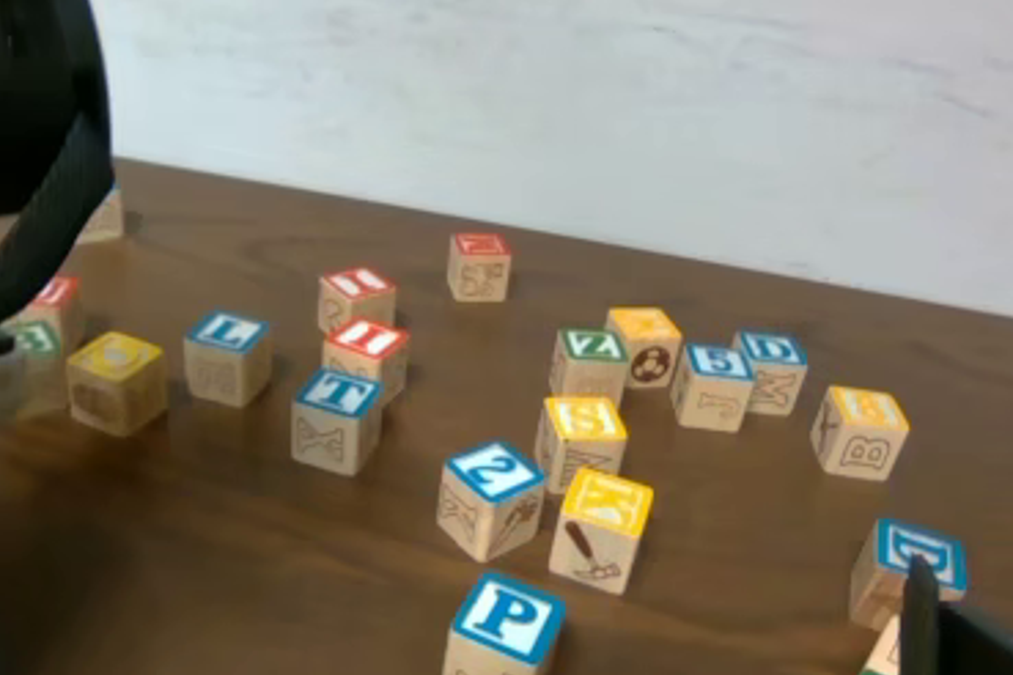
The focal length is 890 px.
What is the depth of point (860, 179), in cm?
56.1
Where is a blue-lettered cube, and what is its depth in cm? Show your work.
Pixel: (336, 412)
Edge pixels: (324, 466), (347, 376)
Apparent span = sqrt((347 - 324)**2 + (466 - 376)**2) = 93 px
Physical span ~ 3.9 cm
Distance from the camera = focal length * physical span / apparent span = 890 * 3.9 / 93 = 37.3 cm
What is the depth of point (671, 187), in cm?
58.7
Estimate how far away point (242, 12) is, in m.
0.584
